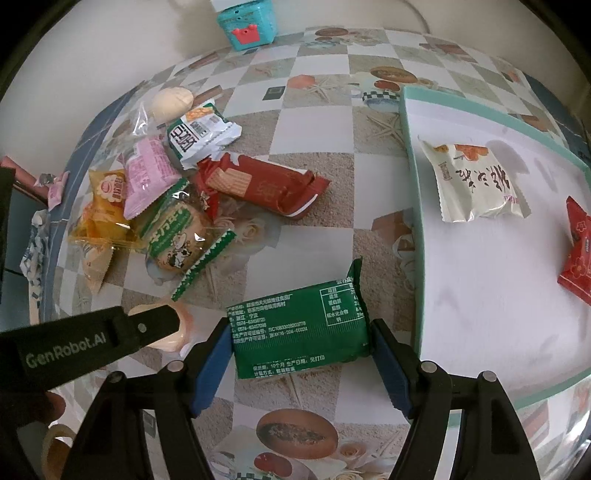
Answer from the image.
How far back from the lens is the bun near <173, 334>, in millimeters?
120 millimeters

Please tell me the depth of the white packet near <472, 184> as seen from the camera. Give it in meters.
0.106 meters

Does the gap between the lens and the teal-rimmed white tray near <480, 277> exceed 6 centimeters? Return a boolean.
True

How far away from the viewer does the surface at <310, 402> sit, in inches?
4.5 inches

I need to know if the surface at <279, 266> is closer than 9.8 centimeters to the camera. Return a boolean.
False

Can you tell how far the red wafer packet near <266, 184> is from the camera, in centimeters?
10.8 centimeters

